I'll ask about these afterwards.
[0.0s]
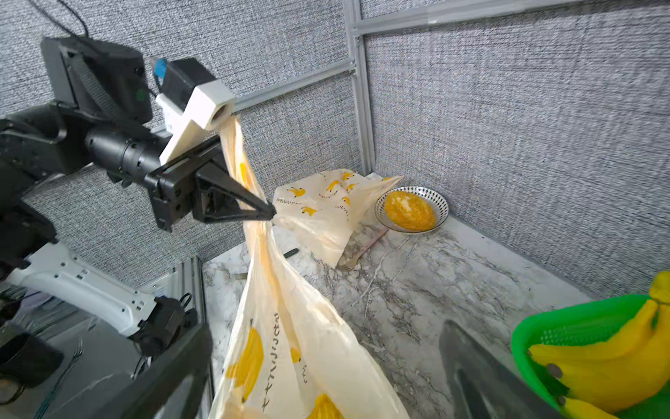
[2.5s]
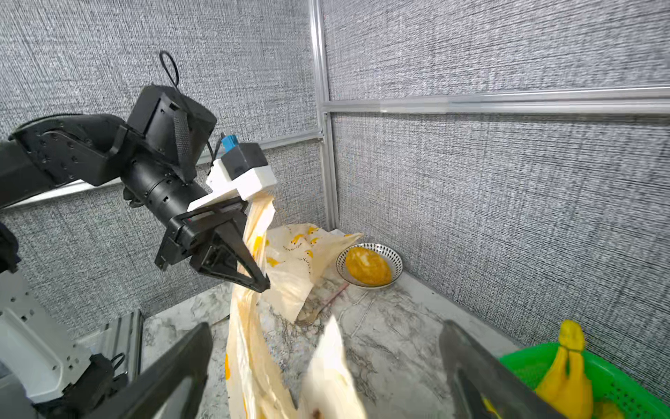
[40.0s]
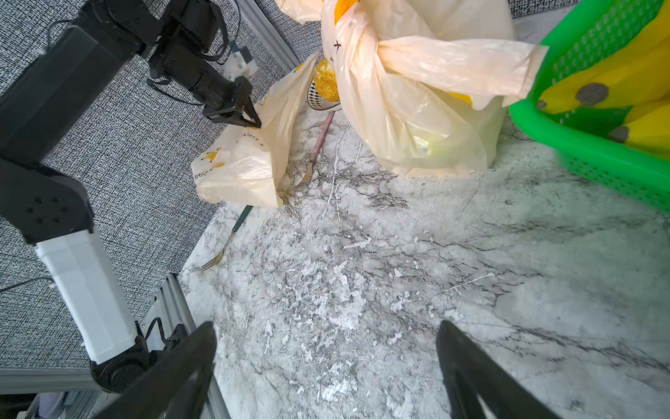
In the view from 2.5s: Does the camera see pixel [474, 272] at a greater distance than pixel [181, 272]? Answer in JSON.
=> {"answer": false}
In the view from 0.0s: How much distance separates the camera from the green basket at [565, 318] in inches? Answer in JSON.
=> {"answer_in": 14}
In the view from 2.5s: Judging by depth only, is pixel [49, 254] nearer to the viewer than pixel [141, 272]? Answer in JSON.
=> {"answer": true}
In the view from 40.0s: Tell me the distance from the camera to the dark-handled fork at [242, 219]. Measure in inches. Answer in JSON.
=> {"answer_in": 23}
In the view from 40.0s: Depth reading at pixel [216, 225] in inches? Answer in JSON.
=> {"answer_in": 27}
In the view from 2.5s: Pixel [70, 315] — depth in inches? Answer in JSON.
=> {"answer_in": 25}
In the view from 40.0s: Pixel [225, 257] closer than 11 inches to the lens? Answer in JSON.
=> {"answer": false}
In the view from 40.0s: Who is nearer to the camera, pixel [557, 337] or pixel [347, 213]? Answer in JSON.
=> {"answer": "pixel [557, 337]"}
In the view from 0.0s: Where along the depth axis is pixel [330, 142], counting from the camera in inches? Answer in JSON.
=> {"answer_in": 36}
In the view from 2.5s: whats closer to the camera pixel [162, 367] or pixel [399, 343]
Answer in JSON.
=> {"answer": "pixel [162, 367]"}
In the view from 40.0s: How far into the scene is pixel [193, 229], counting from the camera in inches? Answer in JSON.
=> {"answer_in": 30}
